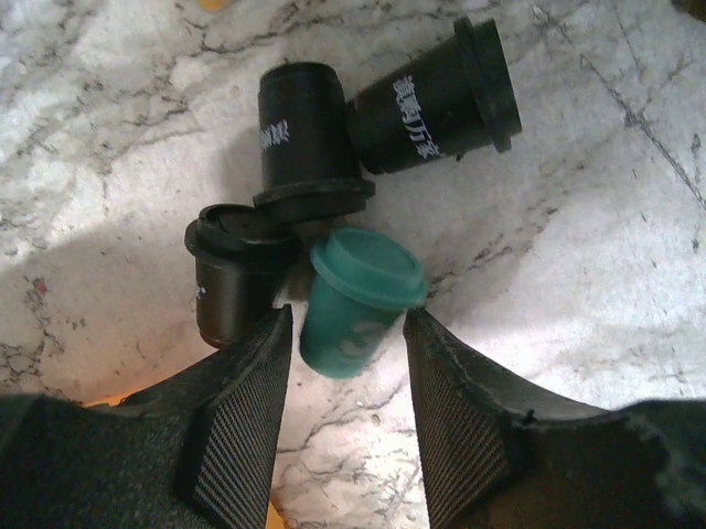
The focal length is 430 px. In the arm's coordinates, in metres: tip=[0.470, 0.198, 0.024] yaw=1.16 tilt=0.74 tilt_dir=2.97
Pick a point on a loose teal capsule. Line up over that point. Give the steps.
Loose teal capsule: pixel (354, 297)
Where the gripper would land: (338, 319)
Error right in the picture ≈ 0.011 m
Error up in the picture ≈ 0.014 m
Picture right, in the arm's axes = (cos(yaw), sin(yaw)) = (cos(1.16), sin(1.16)) = (0.399, 0.917)
Picture up, in the arm's axes = (-sin(yaw), cos(yaw)) = (-0.917, 0.399)
Move = error right × picture right + error up × picture up = 0.011 × (0.399, 0.917) + 0.014 × (-0.917, 0.399) = (-0.008, 0.016) m
Goal = tip + move = (0.470, 0.198) + (-0.008, 0.016) = (0.462, 0.214) m
Length of the move = √((-0.008)² + 0.016²) = 0.018 m
Lined up already (within 0.02 m)? 0.018 < 0.02, so yes
